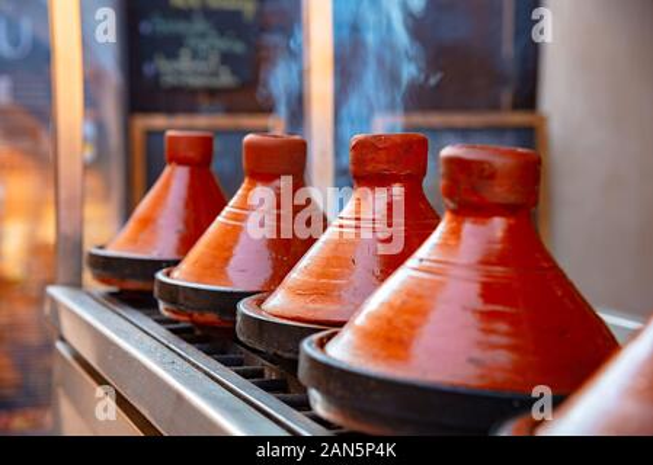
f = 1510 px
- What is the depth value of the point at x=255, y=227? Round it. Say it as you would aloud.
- one hundred seventy-four centimetres
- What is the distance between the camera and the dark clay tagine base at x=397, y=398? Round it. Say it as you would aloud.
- one hundred twenty-four centimetres
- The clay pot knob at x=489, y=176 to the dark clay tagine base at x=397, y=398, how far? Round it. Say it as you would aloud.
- twenty-one centimetres
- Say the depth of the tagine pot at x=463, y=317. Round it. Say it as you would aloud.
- one hundred twenty-eight centimetres
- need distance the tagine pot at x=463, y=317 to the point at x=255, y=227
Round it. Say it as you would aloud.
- fifty-one centimetres
